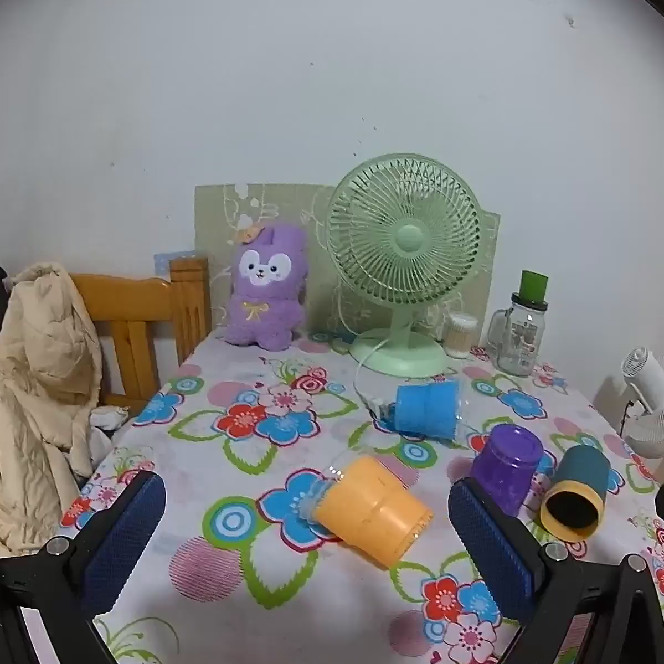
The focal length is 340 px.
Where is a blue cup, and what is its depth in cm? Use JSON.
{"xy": [426, 410], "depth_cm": 35.4}
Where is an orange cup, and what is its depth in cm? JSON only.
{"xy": [367, 508], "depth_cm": 22.1}
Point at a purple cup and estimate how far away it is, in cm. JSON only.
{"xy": [505, 465], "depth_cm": 23.2}
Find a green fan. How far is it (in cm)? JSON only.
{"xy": [404, 223], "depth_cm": 38.2}
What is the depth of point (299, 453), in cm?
35.4
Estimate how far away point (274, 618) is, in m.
0.189
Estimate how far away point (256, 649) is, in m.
0.166
